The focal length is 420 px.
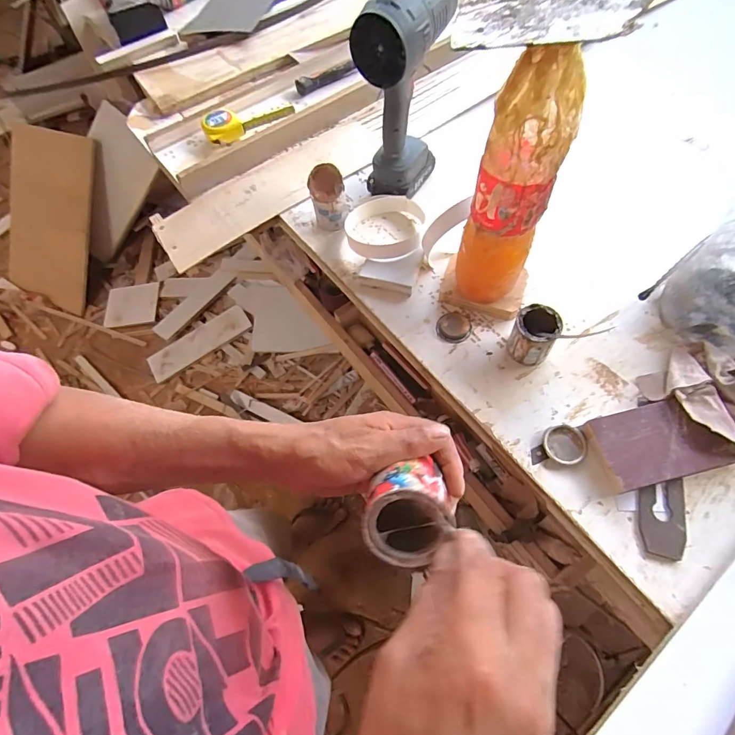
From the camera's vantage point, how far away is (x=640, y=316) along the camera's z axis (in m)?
0.554

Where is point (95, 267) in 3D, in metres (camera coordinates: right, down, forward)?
(-1.138, -0.419, 1.751)

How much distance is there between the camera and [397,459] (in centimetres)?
27.5

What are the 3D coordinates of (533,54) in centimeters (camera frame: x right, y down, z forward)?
(12.5, -23.6, 31.5)

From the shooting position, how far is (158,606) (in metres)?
0.252

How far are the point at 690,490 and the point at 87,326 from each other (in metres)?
1.879

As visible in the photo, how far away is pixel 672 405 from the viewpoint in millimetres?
467

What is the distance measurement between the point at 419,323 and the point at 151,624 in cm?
44.0

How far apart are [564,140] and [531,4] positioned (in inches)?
4.05

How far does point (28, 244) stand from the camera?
177.6 cm

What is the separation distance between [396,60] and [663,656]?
68.0cm

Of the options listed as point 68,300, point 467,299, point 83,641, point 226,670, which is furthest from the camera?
point 68,300

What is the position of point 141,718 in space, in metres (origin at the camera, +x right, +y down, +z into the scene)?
(-0.112, 0.173, 0.207)

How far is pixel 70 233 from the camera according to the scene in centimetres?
172.8

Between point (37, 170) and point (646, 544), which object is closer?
point (646, 544)

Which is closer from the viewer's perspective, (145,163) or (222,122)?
(222,122)

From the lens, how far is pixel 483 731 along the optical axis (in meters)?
0.148

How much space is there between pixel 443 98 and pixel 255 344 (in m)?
0.972

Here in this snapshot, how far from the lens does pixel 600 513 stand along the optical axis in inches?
17.51

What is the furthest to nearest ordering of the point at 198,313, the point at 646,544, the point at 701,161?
the point at 198,313, the point at 701,161, the point at 646,544

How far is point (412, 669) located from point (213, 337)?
1490 mm

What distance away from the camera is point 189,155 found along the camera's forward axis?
77.0 cm

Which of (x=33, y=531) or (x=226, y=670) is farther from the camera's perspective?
(x=226, y=670)
